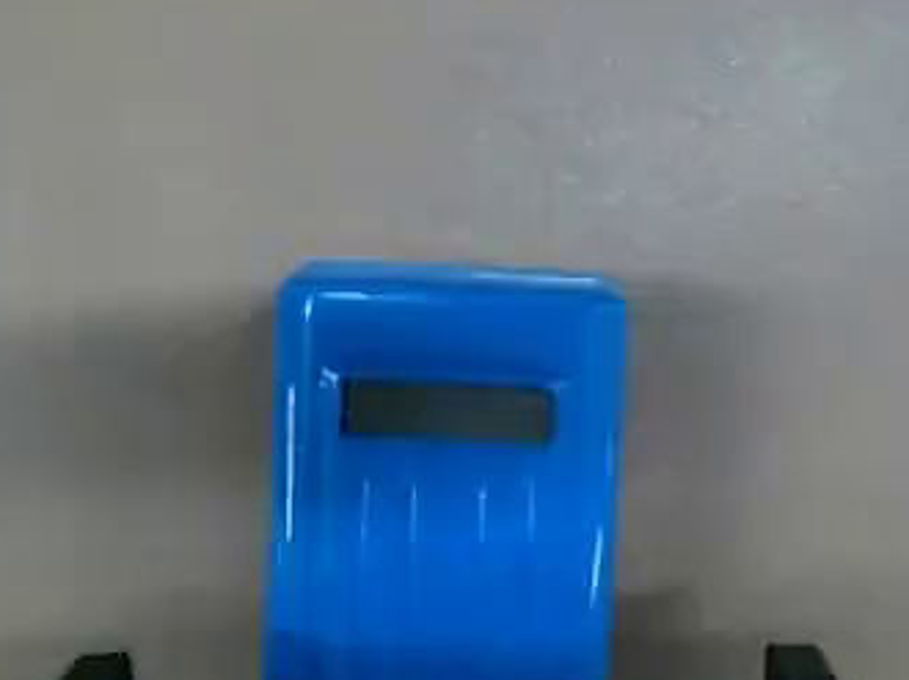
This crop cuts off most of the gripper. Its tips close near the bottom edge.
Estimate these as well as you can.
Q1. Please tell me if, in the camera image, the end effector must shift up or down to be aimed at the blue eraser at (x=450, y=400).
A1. Up

